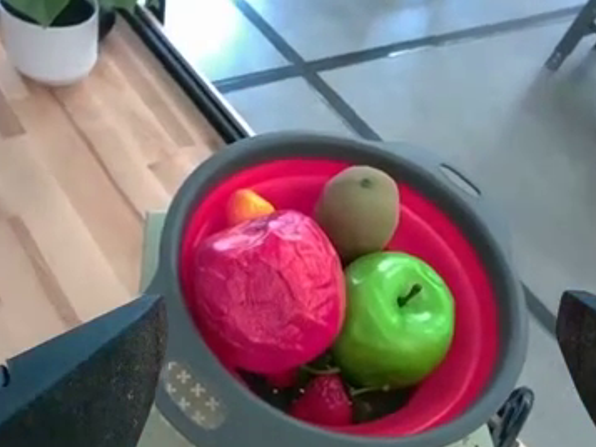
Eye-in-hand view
The red bowl seen at x=486, y=292: still ahead of the fingertips after they advance 40 centimeters in the direction they face? Answer yes or no.
no

Whether the red bowl seen at x=486, y=292 is to the gripper's right. Answer yes or no.
yes

